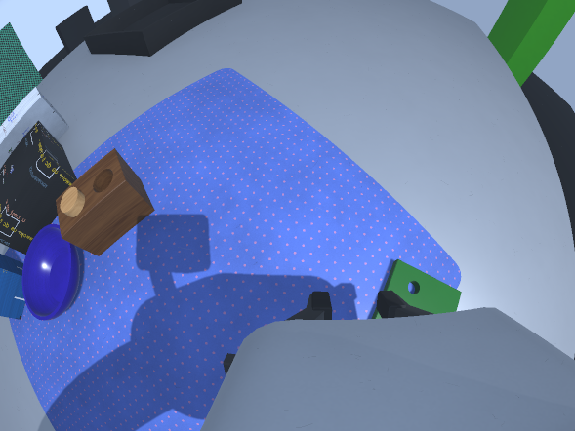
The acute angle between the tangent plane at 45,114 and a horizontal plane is 60 degrees.
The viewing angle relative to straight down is 24 degrees.
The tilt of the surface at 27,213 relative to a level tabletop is 90 degrees.
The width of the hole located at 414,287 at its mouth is 1.0 cm.
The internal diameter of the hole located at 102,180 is 2.0 cm.
